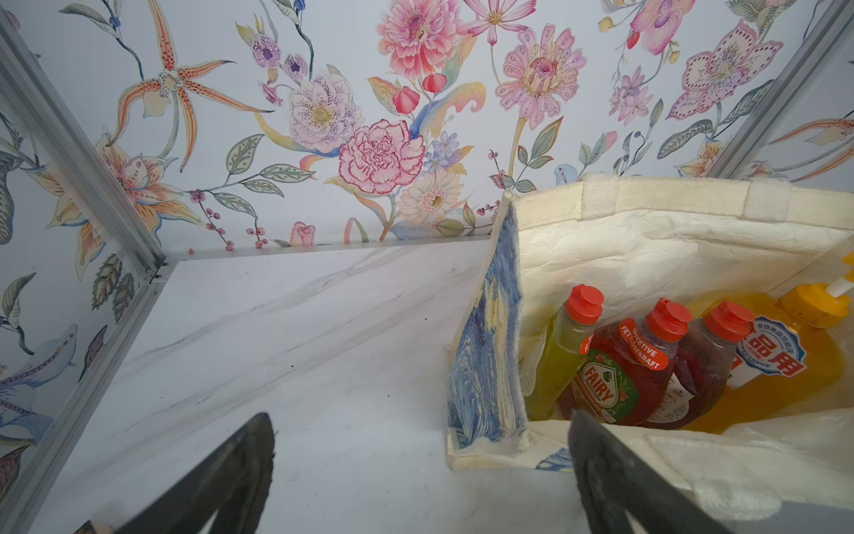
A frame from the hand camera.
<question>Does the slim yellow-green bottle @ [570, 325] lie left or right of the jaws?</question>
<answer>Right.</answer>
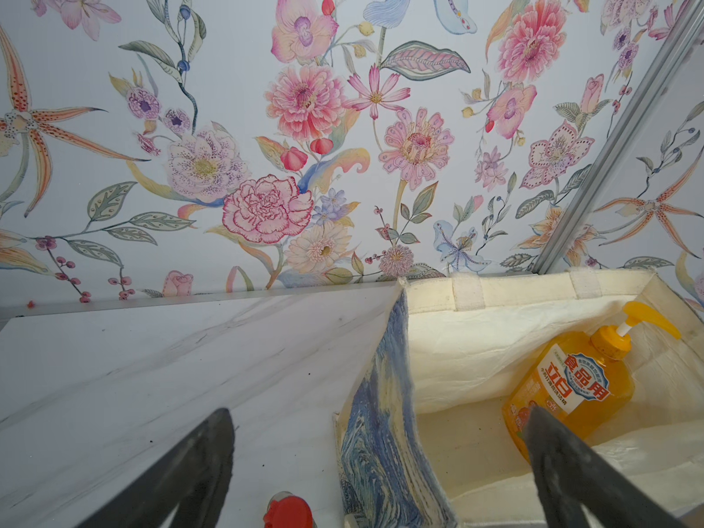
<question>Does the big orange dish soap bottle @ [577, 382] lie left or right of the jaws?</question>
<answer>Right.</answer>
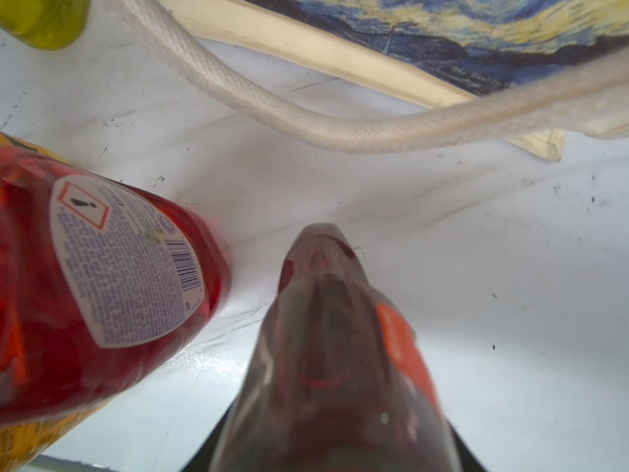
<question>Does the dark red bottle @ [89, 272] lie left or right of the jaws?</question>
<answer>Left.</answer>
